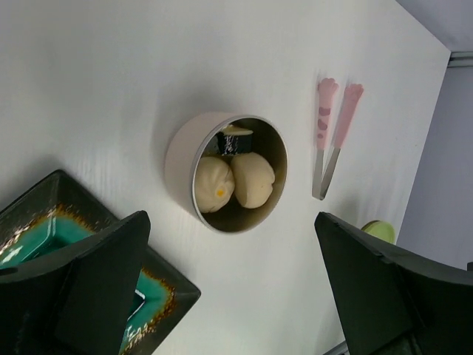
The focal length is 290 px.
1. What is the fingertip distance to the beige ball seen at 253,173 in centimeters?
13.7 centimeters
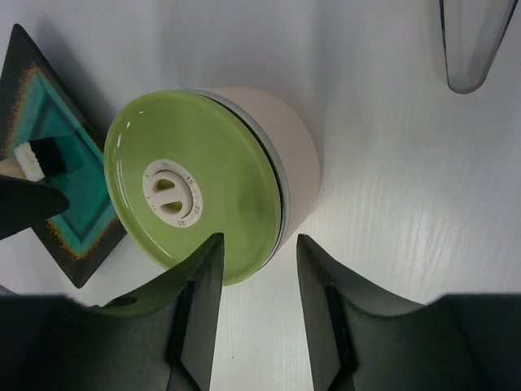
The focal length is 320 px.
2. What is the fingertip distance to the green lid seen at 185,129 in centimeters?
6.9 centimeters
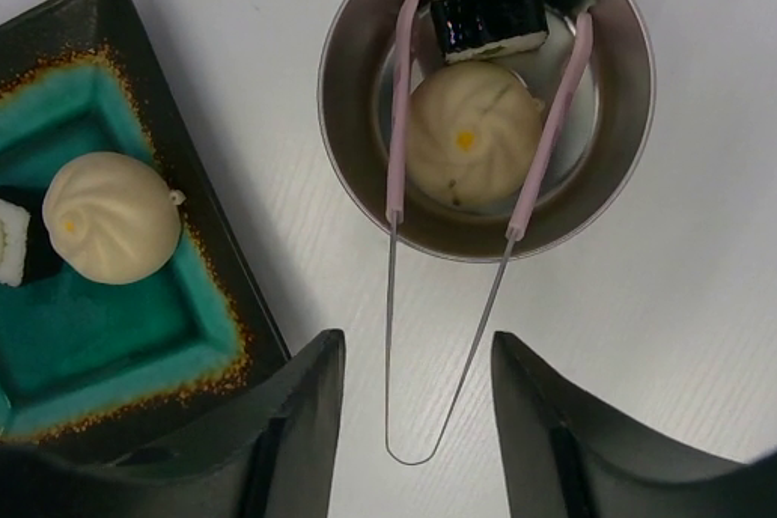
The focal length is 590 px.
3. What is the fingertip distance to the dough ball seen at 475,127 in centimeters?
11.1 centimeters
